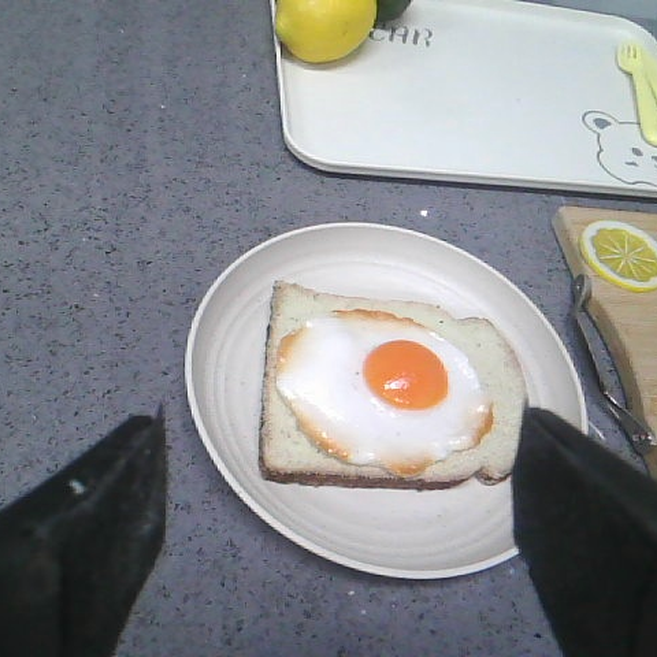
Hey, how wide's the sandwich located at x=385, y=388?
approximately 5.2 inches
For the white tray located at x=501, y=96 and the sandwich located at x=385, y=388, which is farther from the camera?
the white tray
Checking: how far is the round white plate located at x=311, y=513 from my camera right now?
approximately 11.6 inches
